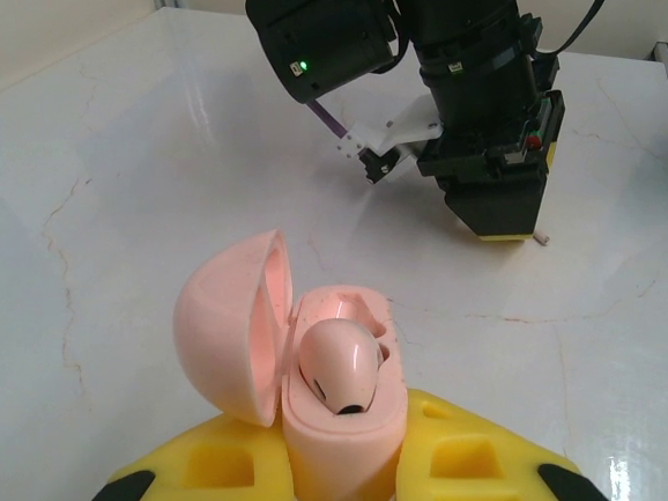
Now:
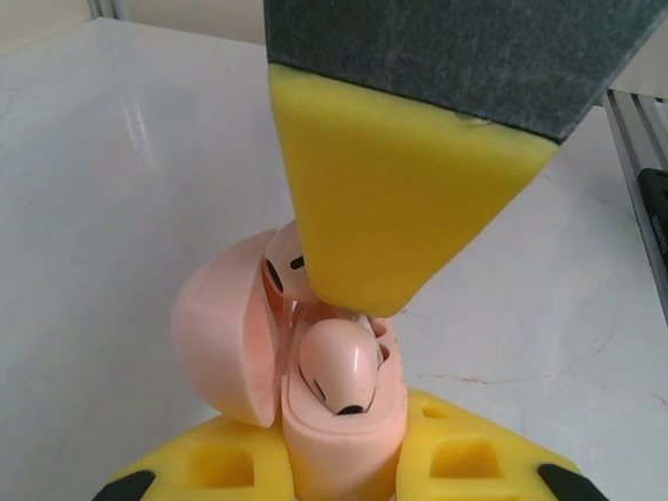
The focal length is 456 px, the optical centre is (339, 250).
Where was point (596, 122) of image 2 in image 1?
[653, 78]
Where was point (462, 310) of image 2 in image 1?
[506, 259]
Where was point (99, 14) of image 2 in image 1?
[163, 4]
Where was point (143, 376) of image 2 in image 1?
hidden
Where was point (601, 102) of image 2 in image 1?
[659, 57]
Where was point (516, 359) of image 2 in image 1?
[557, 302]
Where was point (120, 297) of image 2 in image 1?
[199, 252]
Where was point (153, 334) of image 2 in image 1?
hidden
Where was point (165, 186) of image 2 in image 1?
[231, 157]
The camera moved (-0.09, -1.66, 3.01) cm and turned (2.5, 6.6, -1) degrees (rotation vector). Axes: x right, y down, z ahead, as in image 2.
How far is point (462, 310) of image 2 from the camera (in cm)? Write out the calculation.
Same point in image 1: (506, 259)
Lens distortion: small
Corrected for the turn = (506, 259) rotated by (-2.5, -6.6, 1) degrees = (449, 281)
Shift in y = 281 − 310 = -29 px
Pixels from centre = 281 − 250 = 31 px
Depth = (focal length × move down − pixels from centre × move ahead) / shift = (456 × (-1.66) − 31 × 3.01) / (-29) = (-756.96 − 93.31) / (-29) = -850.27 / (-29) = 29.3 cm
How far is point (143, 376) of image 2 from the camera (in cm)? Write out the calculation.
Same point in image 1: hidden, so can't triangulate
Estimated depth ≈ 24.3 cm
